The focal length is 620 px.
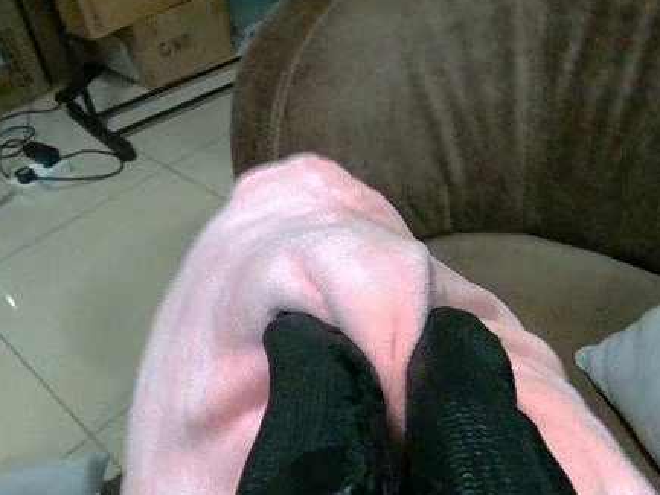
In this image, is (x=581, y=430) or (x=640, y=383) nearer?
(x=581, y=430)

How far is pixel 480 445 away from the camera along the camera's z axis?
63mm

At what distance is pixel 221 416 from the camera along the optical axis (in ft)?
0.347

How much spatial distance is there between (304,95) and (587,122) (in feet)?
0.920

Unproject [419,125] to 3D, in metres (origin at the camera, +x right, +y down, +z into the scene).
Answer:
(0.092, -0.123, 0.634)

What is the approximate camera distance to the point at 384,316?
85 millimetres

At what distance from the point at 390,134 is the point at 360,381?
576mm

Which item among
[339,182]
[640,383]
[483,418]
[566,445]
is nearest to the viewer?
[483,418]

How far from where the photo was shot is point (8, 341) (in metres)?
1.151

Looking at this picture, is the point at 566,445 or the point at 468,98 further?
the point at 468,98

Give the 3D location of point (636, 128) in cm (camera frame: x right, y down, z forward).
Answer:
(29.2, -11.3, 59.5)

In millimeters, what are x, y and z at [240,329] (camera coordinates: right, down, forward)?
(-15, 14, 105)

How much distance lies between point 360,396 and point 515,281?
23.52 inches

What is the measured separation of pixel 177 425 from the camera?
114 mm

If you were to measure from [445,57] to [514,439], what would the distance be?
0.598 metres

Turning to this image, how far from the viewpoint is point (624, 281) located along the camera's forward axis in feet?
2.094

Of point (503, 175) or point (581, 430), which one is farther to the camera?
point (503, 175)

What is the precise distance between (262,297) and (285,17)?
567mm

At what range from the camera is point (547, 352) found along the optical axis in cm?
12.7

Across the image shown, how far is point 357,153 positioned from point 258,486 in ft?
1.887

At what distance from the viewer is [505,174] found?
0.669 m

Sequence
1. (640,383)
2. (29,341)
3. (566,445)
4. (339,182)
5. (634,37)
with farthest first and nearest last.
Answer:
(29,341) > (634,37) > (640,383) > (339,182) > (566,445)

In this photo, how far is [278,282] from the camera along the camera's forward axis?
0.318 ft
